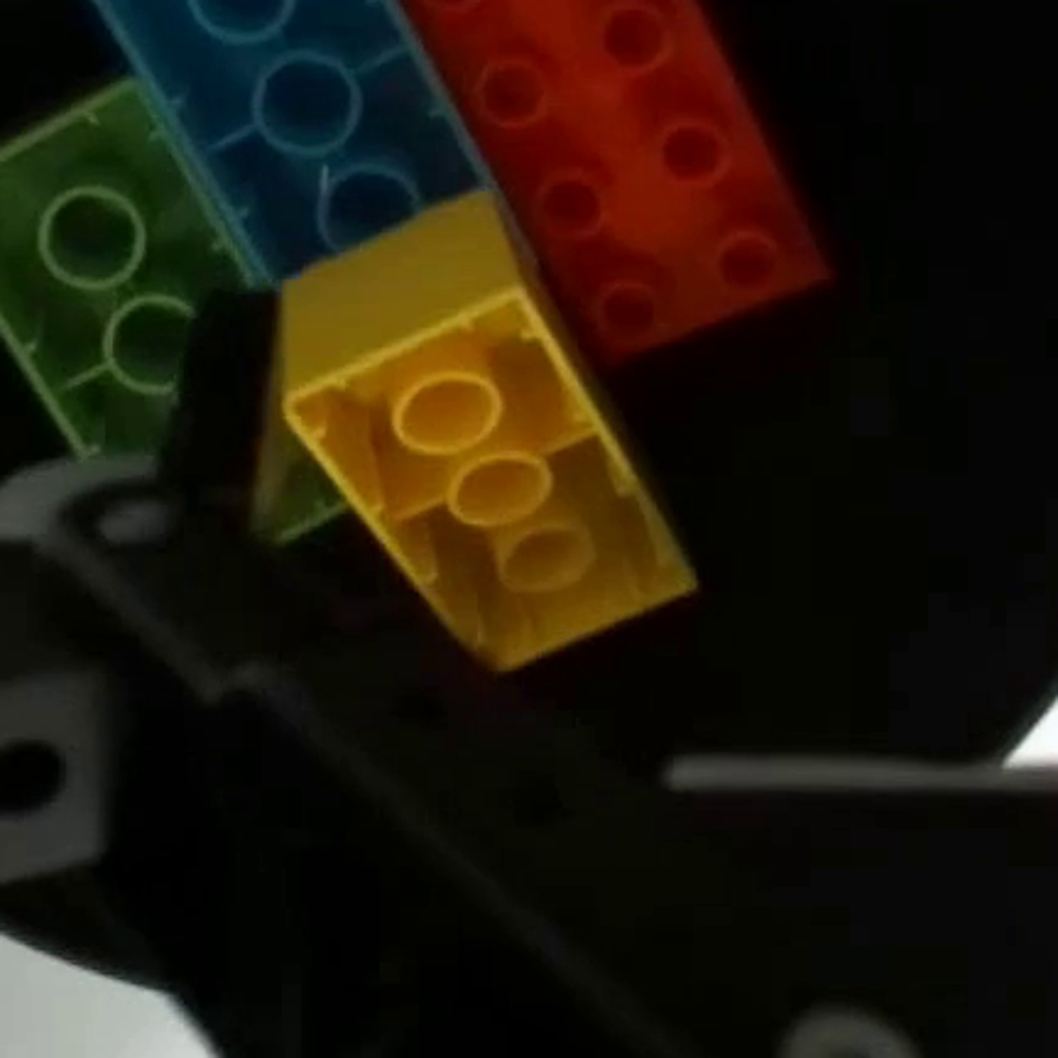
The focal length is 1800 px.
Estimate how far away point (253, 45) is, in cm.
20.2
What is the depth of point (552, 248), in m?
0.205
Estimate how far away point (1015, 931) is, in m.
0.084
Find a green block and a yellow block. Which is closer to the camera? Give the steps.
Green block: at (69, 219), depth ≈ 22.1 cm
Yellow block: at (449, 422), depth ≈ 17.7 cm
Compare the depths: 17.7 < 22.1
Answer: yellow block
